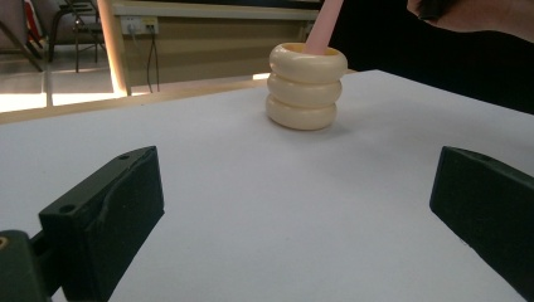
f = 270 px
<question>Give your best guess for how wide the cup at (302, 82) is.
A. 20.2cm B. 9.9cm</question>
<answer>B</answer>
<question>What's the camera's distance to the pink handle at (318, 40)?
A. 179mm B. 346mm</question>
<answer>B</answer>
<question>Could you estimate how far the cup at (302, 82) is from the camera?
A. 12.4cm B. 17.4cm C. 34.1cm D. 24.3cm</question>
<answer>C</answer>
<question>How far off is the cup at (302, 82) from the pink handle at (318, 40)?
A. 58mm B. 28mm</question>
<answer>A</answer>
